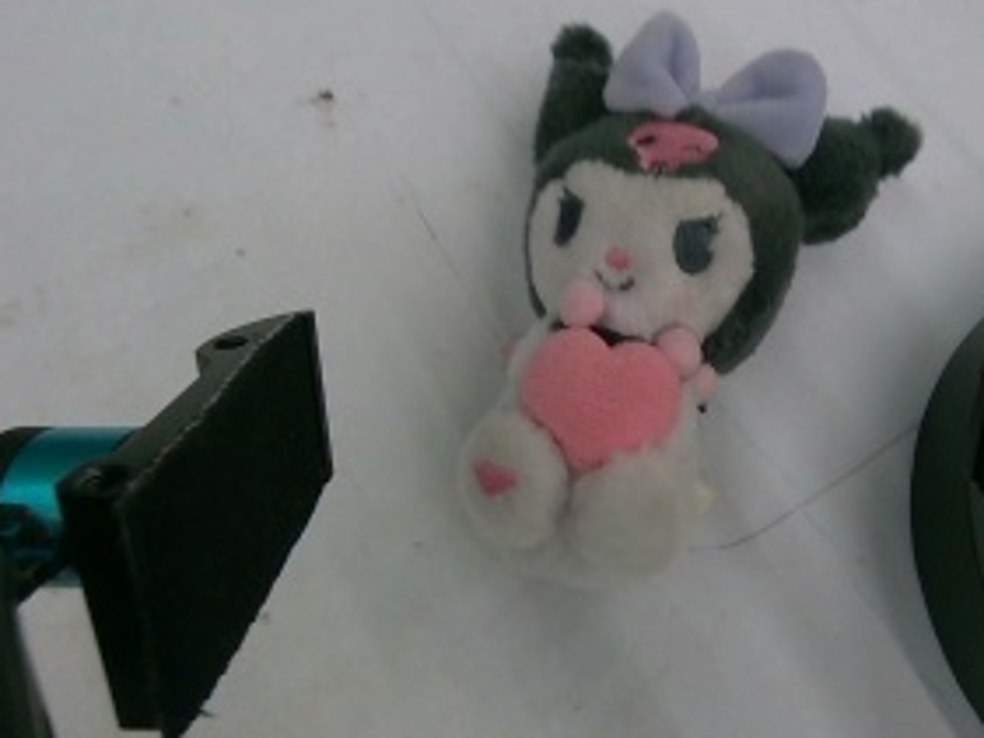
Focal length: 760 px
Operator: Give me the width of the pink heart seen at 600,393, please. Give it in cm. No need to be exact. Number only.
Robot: 3
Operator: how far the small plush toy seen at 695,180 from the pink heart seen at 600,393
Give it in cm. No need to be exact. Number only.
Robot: 5
